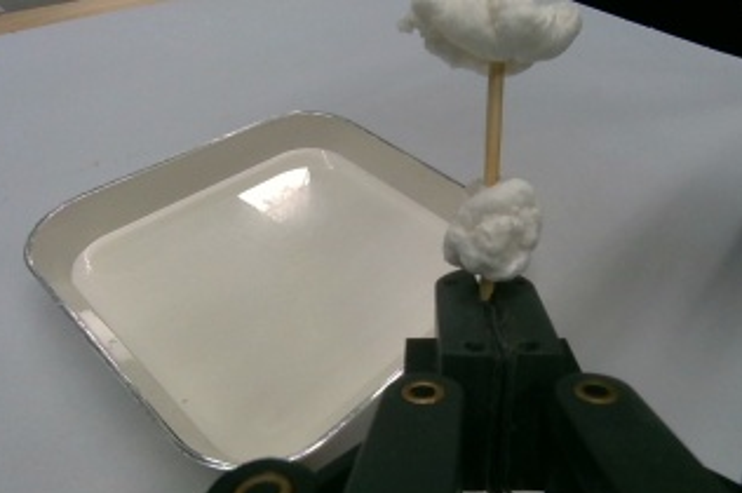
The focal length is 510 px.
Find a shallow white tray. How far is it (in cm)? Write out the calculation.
Position in the image: (106, 212)
Endpoints: (132, 387), (407, 155)
Span in the image = √((407 - 132)² + (387 - 155)²) = 360 px
True span ≈ 15.0 cm
Distance = focal length · true span / span in the image = 510 · 15.0 / 360 = 21.2 cm
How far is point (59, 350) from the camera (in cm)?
17.7
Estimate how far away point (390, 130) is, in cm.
29.3
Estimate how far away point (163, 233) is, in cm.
21.8
